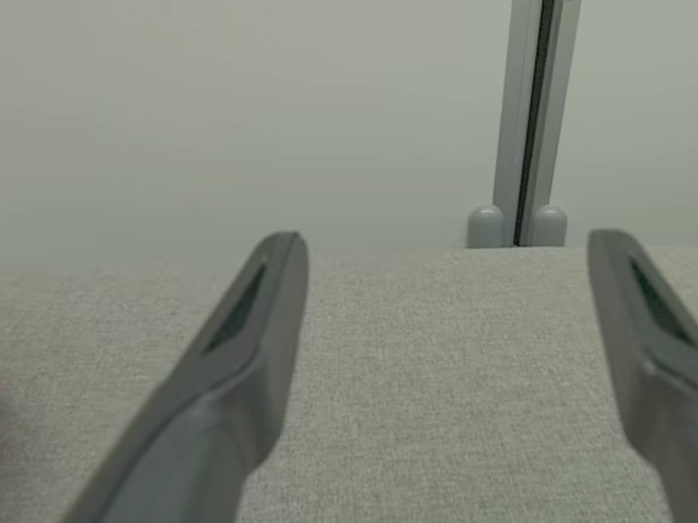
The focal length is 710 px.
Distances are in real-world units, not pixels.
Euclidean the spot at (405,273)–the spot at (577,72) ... 387 millimetres
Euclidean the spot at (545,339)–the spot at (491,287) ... 58 millimetres
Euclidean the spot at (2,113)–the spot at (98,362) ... 441 millimetres
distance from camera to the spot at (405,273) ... 416 millimetres
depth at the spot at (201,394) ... 79 millimetres
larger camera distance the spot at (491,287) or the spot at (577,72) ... The spot at (577,72)
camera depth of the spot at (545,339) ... 345 millimetres
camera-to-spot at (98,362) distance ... 346 millimetres
